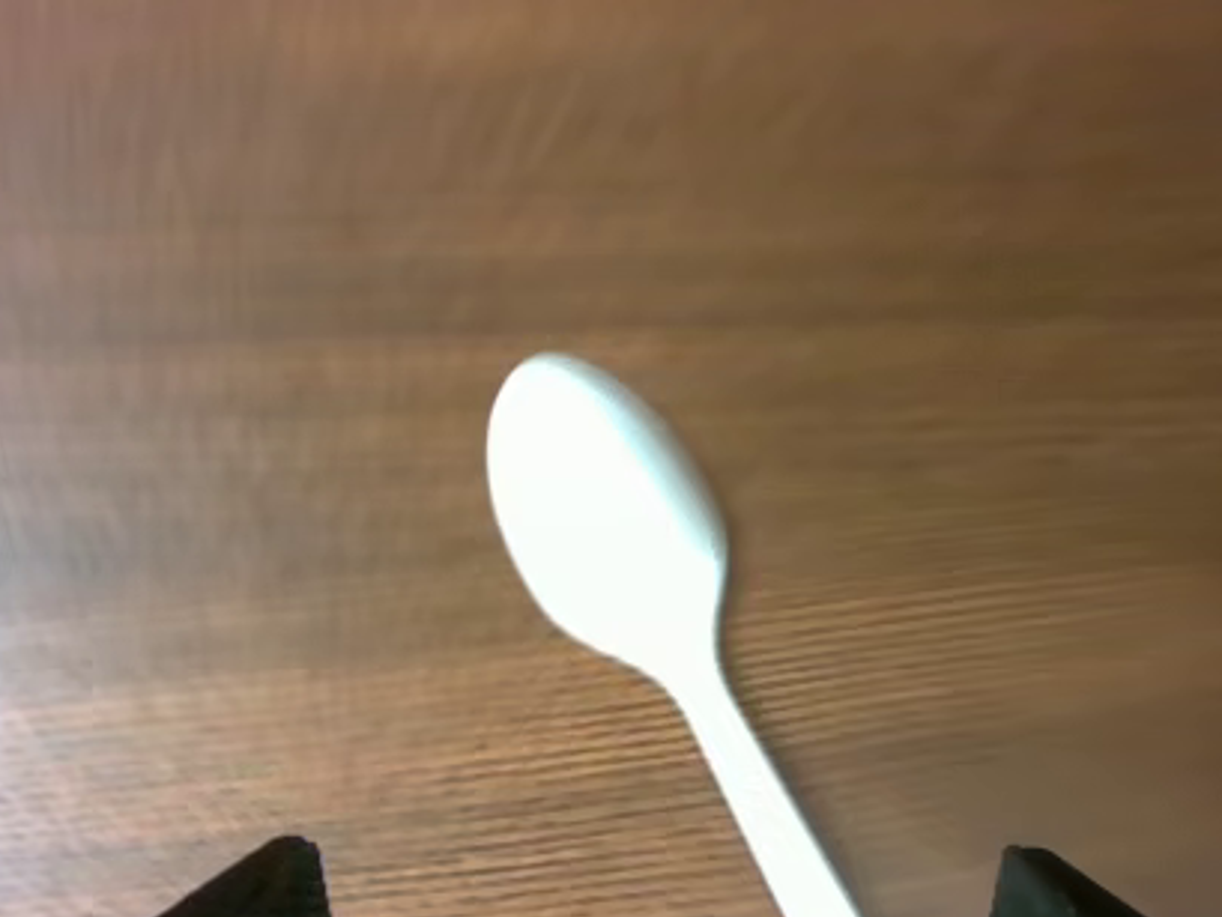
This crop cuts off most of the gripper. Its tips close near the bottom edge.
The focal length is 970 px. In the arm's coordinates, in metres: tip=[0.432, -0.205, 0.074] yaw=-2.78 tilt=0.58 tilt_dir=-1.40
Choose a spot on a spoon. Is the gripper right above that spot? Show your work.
Spoon: pixel (602, 506)
Spot straight below the gripper: (603, 785)
Gap right in the image ≈ 0.000 m
Gap up in the image ≈ 0.053 m
Image right, in the arm's axes = (cos(yaw), sin(yaw)) = (cos(-2.78), sin(-2.78)) = (-0.935, -0.354)
Image up, in the arm's axes = (-sin(yaw), cos(yaw)) = (0.354, -0.935)
Move = gap right × image right + gap up × image up = 0.000 × (-0.935, -0.354) + 0.053 × (0.354, -0.935) = (0.019, -0.050) m
Target = tip + move = (0.432, -0.205) + (0.019, -0.050) = (0.451, -0.255) m
Distance to move = √(0.019² + (-0.050)²) = 0.053 m
Lined up (within 0.02 m)? 0.053 ≥ 0.02, so no
